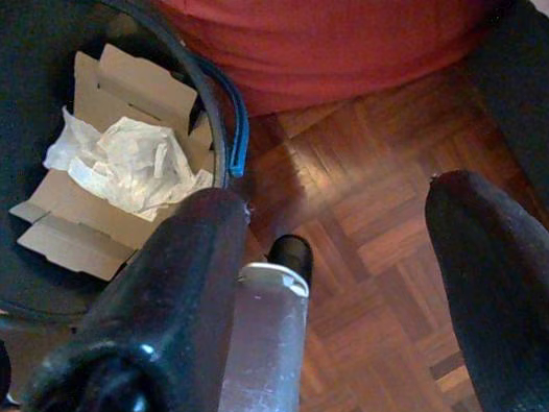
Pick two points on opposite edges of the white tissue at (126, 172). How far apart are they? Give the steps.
Physical size ≈ 10.7 cm
Opposite edges: (113, 204), (146, 124)
Size in pixels = √((146 − 113)² + (204 − 124)²) = 87 px
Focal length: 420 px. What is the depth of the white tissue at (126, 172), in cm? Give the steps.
Distance from the camera = focal length × physical size ÷ size in pixels = 420 × 10.7 ÷ 87 = 51.7 cm
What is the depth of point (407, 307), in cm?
64.1
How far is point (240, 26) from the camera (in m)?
0.391
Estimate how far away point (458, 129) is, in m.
0.610
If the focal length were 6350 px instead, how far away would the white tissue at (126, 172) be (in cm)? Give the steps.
Distance from the camera = focal length × physical size ÷ size in pixels = 6350 × 10.7 ÷ 87 = 781.0 cm
